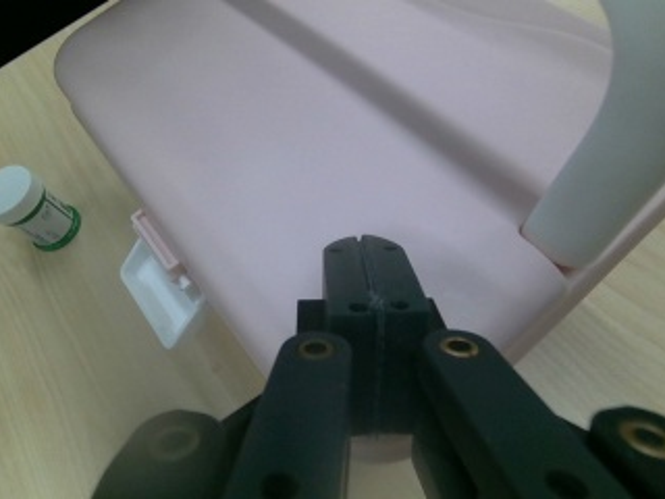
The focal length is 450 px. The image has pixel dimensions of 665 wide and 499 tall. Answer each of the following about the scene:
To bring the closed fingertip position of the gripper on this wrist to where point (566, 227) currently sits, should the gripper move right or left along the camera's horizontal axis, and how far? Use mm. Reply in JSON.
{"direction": "right", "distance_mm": 45}

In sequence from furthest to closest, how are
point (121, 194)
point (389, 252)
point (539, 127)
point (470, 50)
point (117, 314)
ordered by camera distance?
point (121, 194)
point (117, 314)
point (470, 50)
point (539, 127)
point (389, 252)

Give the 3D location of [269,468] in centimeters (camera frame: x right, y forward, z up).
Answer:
(-0.7, 4.9, -2.4)

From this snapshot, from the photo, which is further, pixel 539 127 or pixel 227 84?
pixel 227 84

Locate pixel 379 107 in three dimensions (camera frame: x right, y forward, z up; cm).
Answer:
(1.6, 15.1, 4.8)

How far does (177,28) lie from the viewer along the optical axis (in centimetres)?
17.9

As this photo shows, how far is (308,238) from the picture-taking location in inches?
4.74

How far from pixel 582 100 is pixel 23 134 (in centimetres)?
44.2

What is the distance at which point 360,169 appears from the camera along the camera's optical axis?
5.44 inches

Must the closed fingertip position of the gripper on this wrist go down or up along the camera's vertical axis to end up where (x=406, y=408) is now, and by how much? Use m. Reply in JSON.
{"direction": "down", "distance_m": 0.022}

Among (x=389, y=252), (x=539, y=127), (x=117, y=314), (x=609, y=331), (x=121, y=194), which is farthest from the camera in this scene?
(x=121, y=194)

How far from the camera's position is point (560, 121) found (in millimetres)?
129

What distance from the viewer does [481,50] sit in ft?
0.508

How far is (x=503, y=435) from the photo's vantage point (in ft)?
0.174

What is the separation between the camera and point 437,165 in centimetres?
13.3

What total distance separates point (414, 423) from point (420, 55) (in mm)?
130

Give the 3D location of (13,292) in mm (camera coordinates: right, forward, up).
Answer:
(-232, 319, -31)

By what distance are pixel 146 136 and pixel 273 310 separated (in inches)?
3.59

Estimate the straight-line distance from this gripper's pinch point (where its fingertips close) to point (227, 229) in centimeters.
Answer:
3.8

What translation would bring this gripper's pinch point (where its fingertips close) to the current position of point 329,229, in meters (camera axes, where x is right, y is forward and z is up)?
(-0.006, 0.011, 0.012)

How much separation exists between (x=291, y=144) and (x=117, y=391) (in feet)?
0.696

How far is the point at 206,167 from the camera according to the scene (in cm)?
14.2

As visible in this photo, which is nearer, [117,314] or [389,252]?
[389,252]

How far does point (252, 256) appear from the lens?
11.6 cm

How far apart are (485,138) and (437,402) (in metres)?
0.091

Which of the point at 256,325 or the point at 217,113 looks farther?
the point at 217,113

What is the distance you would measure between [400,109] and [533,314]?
7.9 cm
